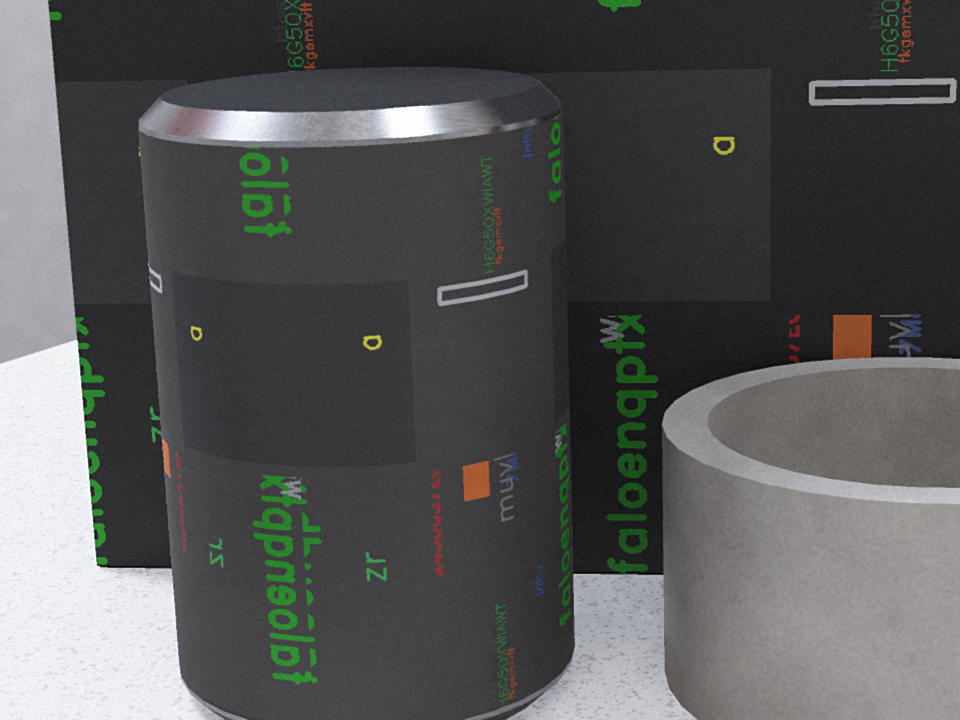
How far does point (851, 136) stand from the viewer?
15.29 inches

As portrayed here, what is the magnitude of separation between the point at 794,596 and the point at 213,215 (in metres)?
0.113

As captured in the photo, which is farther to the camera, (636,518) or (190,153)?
(636,518)

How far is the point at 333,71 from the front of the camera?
1.221 feet

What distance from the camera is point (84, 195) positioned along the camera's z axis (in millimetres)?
411

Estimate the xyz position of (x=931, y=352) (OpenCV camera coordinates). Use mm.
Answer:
(91, -2, 397)

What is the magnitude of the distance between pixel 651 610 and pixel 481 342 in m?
0.096

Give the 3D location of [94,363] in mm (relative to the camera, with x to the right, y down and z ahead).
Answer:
(-82, 1, 420)

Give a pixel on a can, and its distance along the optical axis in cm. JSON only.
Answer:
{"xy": [363, 390], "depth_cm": 32.1}

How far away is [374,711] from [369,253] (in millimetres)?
79

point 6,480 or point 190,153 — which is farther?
point 6,480

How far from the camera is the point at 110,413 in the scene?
42.3 centimetres

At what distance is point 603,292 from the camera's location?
40.3 centimetres

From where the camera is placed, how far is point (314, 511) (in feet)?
1.071

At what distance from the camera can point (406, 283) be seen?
31.7 cm

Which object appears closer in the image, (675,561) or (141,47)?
(675,561)

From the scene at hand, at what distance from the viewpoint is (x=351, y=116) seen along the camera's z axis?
313mm
